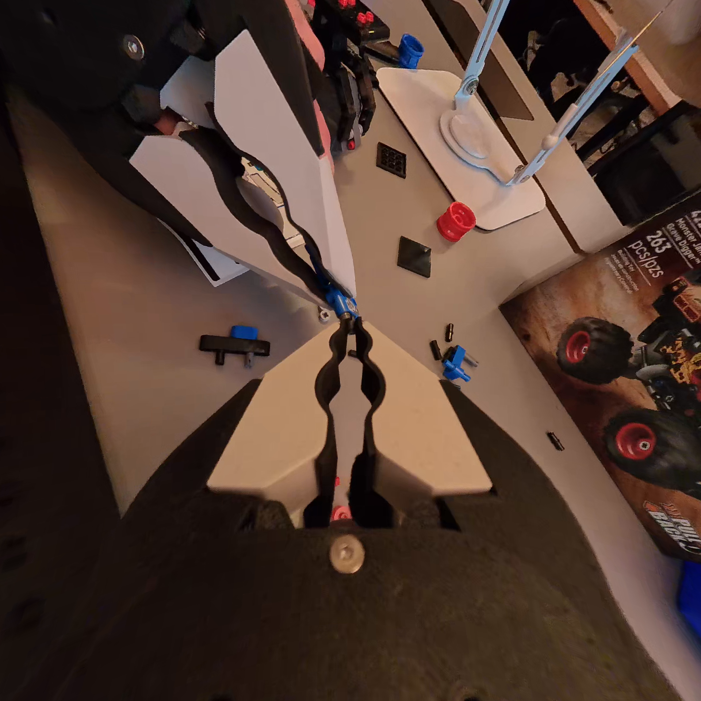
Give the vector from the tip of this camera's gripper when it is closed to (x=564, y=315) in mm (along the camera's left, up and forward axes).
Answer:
(-175, 14, 90)

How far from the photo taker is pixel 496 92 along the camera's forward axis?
440mm

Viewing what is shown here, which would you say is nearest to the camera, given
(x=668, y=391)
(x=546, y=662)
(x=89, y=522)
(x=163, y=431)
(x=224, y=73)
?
(x=546, y=662)

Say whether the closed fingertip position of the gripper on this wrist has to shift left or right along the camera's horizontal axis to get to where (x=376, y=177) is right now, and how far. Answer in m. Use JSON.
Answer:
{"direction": "right", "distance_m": 0.024}

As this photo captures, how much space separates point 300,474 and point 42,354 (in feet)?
0.48

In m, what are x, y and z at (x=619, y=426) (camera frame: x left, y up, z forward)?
(-0.222, -0.063, 0.242)

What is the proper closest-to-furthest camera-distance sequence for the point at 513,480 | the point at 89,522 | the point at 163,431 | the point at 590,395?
the point at 513,480, the point at 89,522, the point at 163,431, the point at 590,395

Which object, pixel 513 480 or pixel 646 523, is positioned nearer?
pixel 513 480

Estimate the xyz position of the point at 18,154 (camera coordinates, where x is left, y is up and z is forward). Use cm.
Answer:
(18.7, 11.0, 16.6)

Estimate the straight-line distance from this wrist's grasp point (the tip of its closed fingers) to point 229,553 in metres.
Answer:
0.12

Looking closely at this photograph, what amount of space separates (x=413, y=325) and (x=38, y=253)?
0.756 feet

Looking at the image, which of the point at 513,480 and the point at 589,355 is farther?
the point at 589,355

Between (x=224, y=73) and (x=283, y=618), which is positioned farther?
(x=224, y=73)

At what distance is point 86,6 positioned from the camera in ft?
0.29

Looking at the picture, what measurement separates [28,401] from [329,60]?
0.883 feet

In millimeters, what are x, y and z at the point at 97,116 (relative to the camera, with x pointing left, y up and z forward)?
(91, 84, 106)

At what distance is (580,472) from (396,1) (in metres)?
0.63

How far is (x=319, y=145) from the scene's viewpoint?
0.11m

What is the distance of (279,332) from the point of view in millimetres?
193

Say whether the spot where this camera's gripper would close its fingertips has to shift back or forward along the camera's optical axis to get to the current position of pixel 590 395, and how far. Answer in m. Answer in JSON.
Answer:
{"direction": "forward", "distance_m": 0.098}

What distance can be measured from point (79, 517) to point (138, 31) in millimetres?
175

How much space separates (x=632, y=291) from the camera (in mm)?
202

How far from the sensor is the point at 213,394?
16.6 cm

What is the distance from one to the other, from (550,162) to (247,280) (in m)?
0.49

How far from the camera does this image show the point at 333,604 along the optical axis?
0.04 meters

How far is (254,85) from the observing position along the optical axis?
0.10 metres

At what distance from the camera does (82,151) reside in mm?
112
